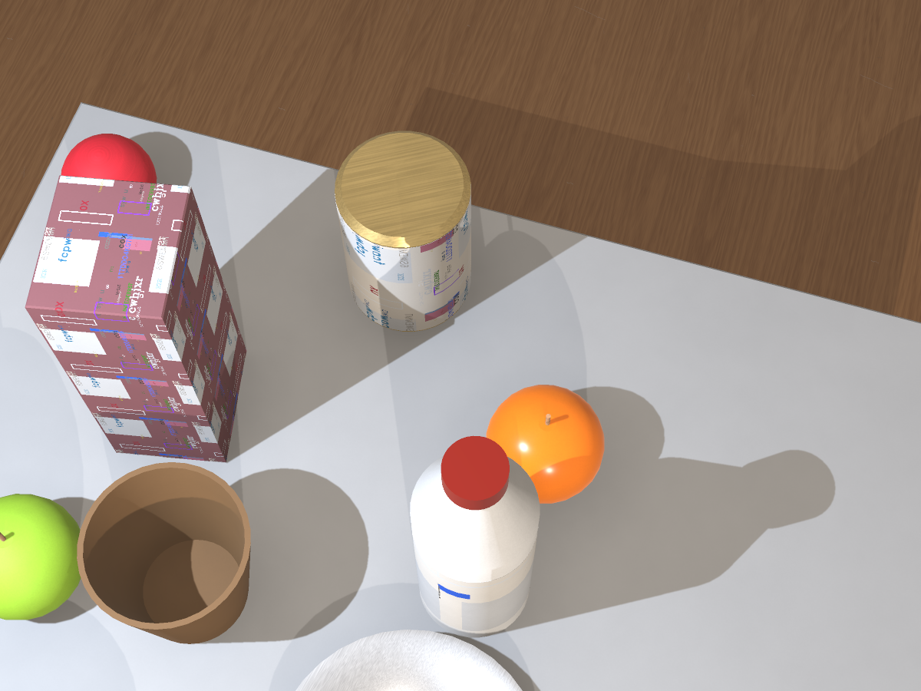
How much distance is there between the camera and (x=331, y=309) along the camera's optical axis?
0.851m

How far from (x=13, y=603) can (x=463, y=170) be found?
0.328m

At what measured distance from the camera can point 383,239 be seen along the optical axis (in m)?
0.747

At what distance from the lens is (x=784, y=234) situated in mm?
1614

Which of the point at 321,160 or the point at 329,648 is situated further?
the point at 321,160

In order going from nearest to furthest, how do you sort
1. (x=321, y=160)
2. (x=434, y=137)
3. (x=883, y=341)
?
(x=434, y=137)
(x=883, y=341)
(x=321, y=160)

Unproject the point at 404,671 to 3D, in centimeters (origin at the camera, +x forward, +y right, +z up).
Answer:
(74.7, -3.0, -17.3)

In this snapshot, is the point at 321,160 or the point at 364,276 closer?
the point at 364,276

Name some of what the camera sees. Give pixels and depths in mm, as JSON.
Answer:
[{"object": "can", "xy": [406, 229], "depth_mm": 747}, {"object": "bottle", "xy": [474, 537], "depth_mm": 637}]

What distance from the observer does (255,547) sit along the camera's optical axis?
2.582 ft

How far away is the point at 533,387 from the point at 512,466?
123 mm

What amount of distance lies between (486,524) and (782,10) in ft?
4.214

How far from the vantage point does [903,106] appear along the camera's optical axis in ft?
5.541

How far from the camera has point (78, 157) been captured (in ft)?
2.738

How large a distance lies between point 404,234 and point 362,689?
0.792 feet

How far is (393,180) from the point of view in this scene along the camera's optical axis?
2.495 ft

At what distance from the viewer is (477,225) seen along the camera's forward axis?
0.875 meters

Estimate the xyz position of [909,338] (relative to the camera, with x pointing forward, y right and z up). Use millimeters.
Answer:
(840, 267, 4)
